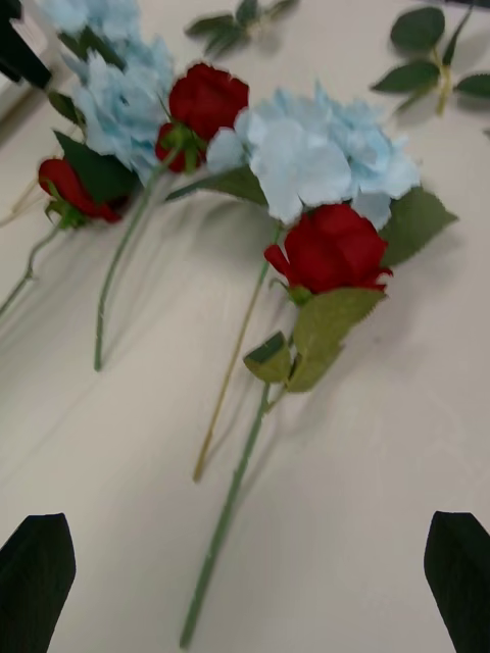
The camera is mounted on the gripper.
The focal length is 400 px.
In this image, the depth of the spot at x=365, y=122 is roughly 26.4 centimeters.
The blue flower near x=317, y=153 is at a depth of 25.4 centimeters.
Measured from the camera, the spot at x=112, y=264 is 40.1 centimeters away.
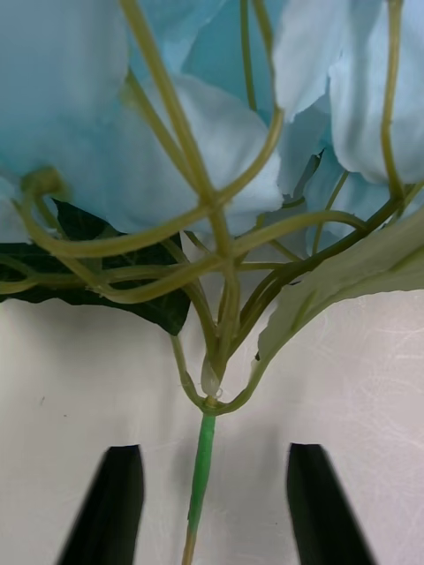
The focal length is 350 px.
In this image, the depth of the spot at x=380, y=497 is roughly 11.7 centimeters.
The spot at x=319, y=439 is at a depth of 11.8 centimeters.
Measured from the camera, the spot at x=84, y=317 is 12.3 centimeters away.
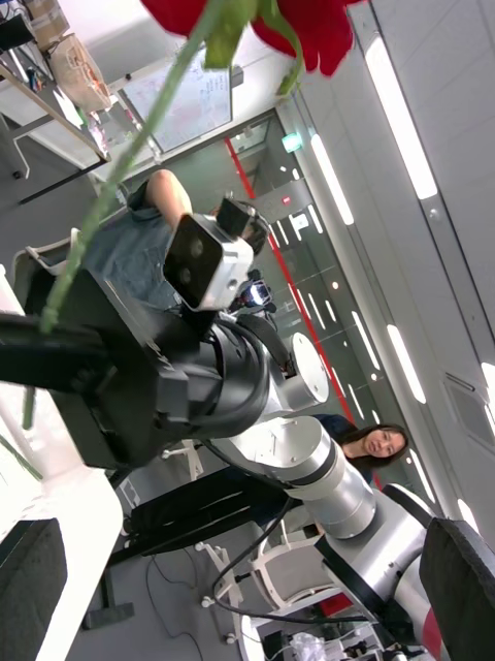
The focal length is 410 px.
In this image, the depth of the spot at x=442, y=19 is roughly 218.3 centimeters.
The spot at x=284, y=258 is at a depth of 586.2 centimeters.
Measured from the camera, the spot at x=456, y=113 is 241.4 centimeters away.
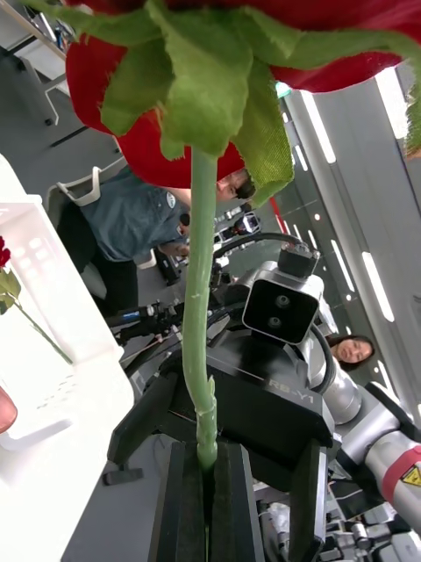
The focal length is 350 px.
In this image, the depth of the white box near x=39, y=263 is roughly 68.8 centimeters.
The spot at x=151, y=343 is at a depth of 122.4 centimeters.
Measured from the camera, the spot at x=316, y=169 is 556.7 centimeters away.
